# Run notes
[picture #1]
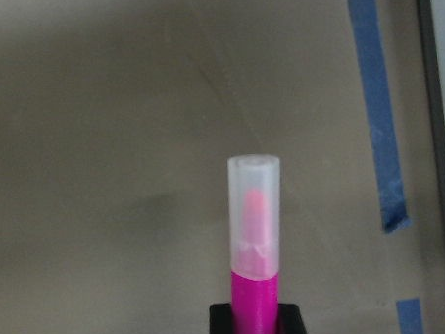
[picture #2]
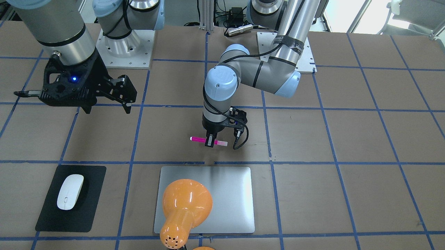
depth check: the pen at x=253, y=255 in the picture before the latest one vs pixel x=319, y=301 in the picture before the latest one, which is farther Pixel x=319, y=301 in the picture before the latest one.
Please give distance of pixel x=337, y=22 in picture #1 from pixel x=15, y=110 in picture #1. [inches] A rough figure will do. 5 in.
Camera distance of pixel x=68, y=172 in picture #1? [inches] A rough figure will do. 7 in.
